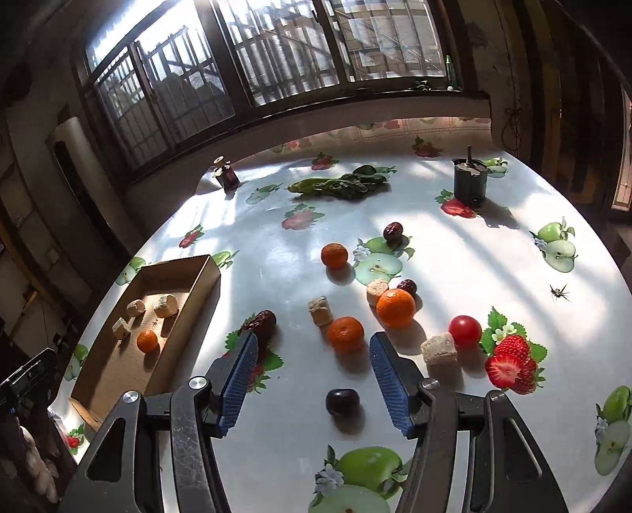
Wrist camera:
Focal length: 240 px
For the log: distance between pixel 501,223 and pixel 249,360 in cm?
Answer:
36.5
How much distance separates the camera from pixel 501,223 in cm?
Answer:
26.8
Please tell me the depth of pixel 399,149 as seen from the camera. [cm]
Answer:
51.9
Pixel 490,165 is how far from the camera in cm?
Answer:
37.4
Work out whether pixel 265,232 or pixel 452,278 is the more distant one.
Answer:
pixel 265,232
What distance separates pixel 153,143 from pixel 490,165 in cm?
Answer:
218.2
